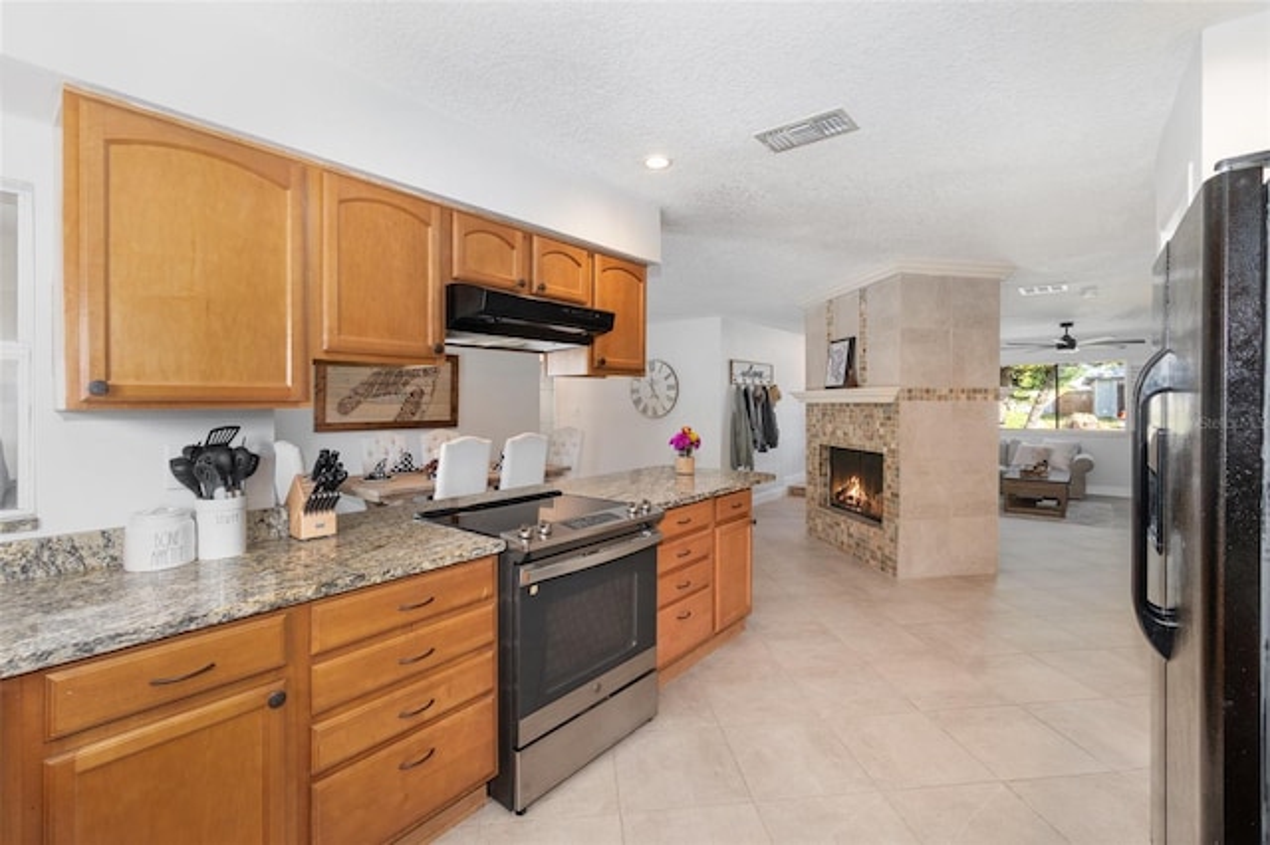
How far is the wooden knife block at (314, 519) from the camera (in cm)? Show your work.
Edge pixels: (306, 476), (306, 541)
True size: about 20.8 cm
Apparent size = 541 - 476 = 65 px
Focal length: about 590 px
Depth = focal length * true size / apparent size = 590 * 20.8 / 65 = 188.8 cm
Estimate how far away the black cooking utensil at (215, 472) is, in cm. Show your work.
Edge pixels: (215, 448), (215, 497)
True size: about 14.0 cm
Apparent size = 497 - 448 = 49 px
Depth = focal length * true size / apparent size = 590 * 14.0 / 49 = 168.6 cm
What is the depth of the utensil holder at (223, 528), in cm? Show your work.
Edge pixels: (219, 498), (219, 560)
True size: about 17.4 cm
Apparent size = 560 - 498 = 62 px
Depth = focal length * true size / apparent size = 590 * 17.4 / 62 = 165.6 cm
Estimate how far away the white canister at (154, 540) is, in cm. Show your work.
Edge pixels: (123, 541), (196, 541)
True size: about 19.4 cm
Apparent size = 196 - 123 = 73 px
Depth = focal length * true size / apparent size = 590 * 19.4 / 73 = 156.8 cm
